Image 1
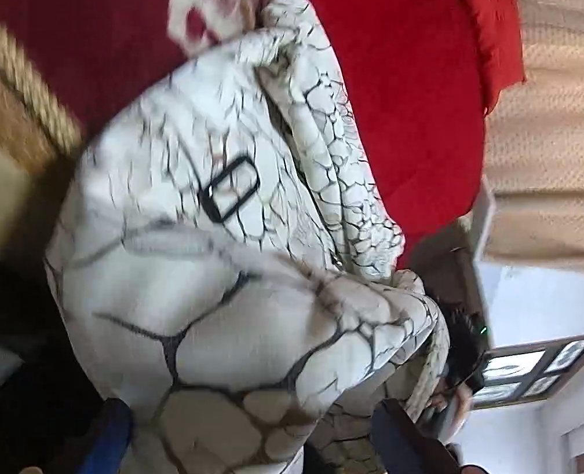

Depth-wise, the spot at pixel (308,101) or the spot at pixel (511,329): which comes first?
The spot at pixel (308,101) is the nearer one.
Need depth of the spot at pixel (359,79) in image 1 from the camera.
Roughly 59.2 cm from the viewpoint.
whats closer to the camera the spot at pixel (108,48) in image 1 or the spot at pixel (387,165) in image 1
Going with the spot at pixel (108,48) in image 1.
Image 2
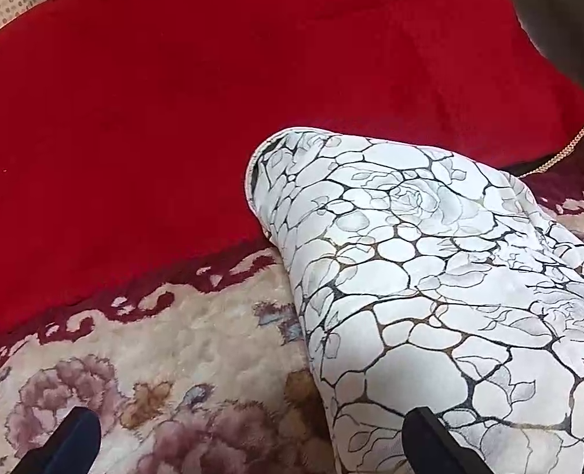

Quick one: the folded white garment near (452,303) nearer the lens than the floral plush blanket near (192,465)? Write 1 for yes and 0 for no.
1
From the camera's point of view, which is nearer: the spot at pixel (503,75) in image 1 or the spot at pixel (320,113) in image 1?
The nearer one is the spot at pixel (320,113) in image 1.
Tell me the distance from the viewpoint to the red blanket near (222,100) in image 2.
Somewhere near 41.1 cm.
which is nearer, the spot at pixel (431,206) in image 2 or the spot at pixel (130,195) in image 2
I'd say the spot at pixel (431,206) in image 2.
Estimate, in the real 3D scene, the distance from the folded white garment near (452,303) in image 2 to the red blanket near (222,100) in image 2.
Estimated: 36.5 cm.
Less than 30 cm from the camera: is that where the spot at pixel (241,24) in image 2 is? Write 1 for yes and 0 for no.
0
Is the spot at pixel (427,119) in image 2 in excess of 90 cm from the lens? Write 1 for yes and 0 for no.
0
